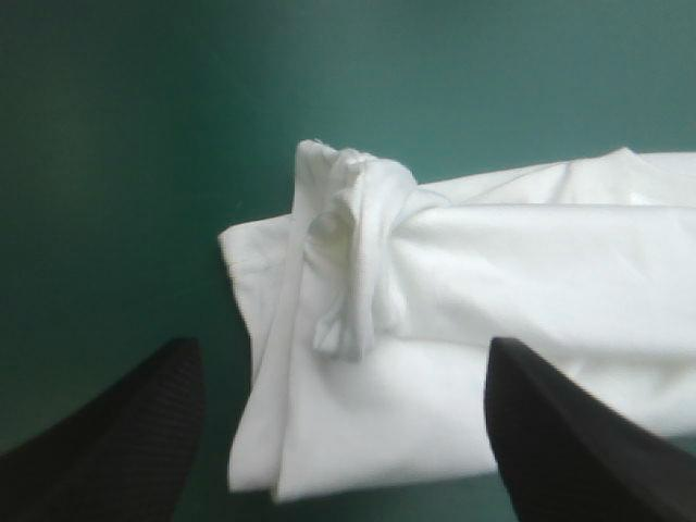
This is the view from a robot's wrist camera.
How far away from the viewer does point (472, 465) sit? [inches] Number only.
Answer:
8.3
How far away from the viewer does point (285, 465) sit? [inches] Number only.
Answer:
8.1
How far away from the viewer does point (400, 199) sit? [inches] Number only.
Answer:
8.7
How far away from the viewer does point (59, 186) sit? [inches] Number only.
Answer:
9.7
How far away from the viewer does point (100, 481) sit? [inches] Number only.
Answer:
2.9
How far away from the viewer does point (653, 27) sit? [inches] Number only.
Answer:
10.7
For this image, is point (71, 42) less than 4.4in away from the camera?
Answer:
no
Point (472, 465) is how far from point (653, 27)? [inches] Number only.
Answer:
9.0
